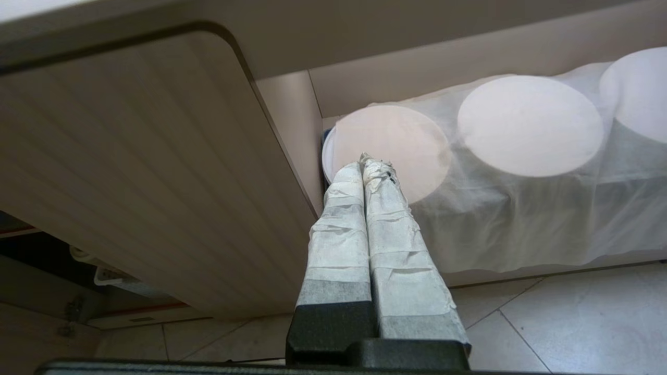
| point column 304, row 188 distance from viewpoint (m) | 0.468 |
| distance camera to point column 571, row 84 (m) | 0.648 |
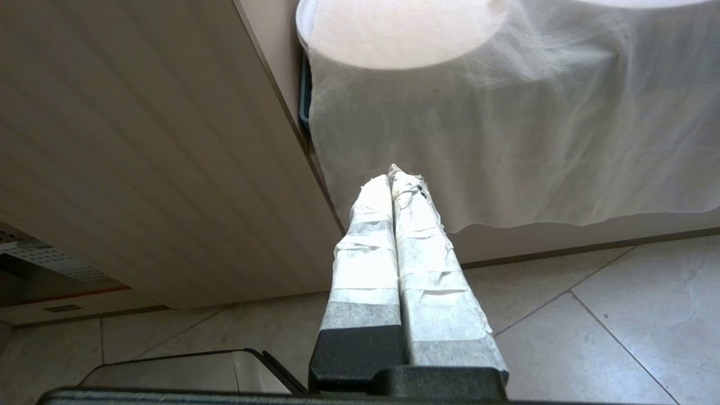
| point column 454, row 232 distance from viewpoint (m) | 0.543 |
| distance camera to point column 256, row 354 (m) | 0.477 |
